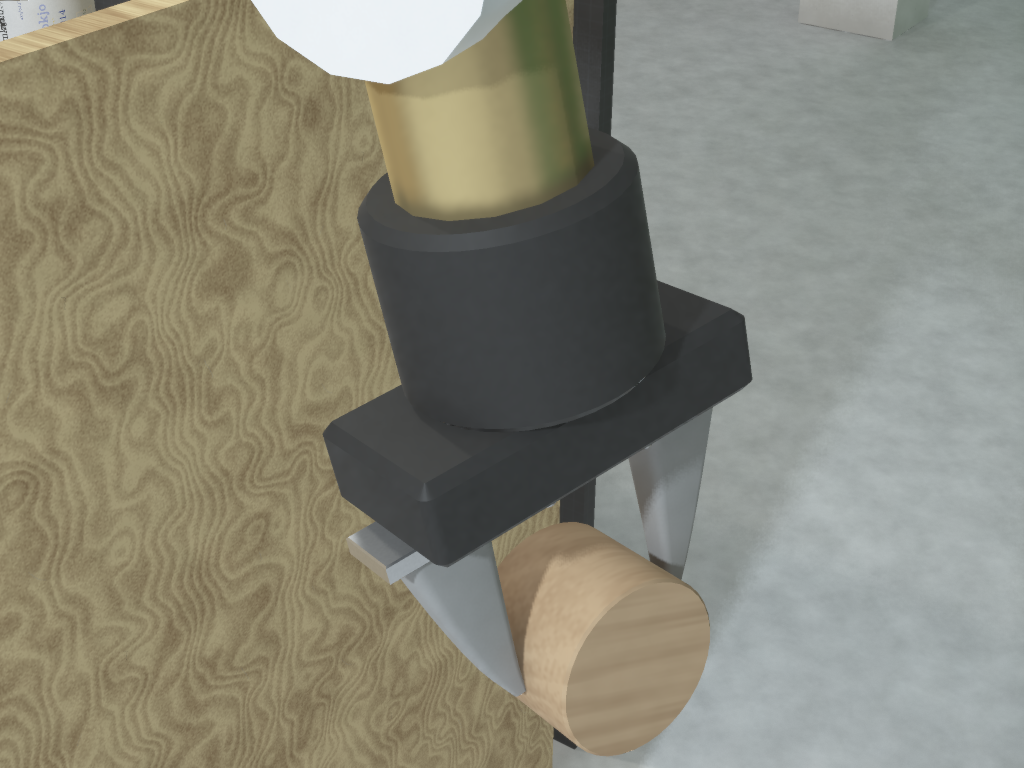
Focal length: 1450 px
Depth-wise, of the surface at 336,143 and the cylinder at 602,637, the nearer is the cylinder at 602,637.
The z-distance from the camera to the surface at 25,2 is 31.6 inches.
The surface at 577,754 and the cylinder at 602,637 are 45.7 inches apart.
Looking through the camera, the surface at 491,582 is about 15.6 inches away.
From the camera's viewpoint, the closer of the surface at 931,374 and the surface at 419,291 is the surface at 419,291.
Measured from the camera, the surface at 797,355 is 88.2 inches away.
The distance from the camera to the surface at 577,754 comes out to 60.0 inches.
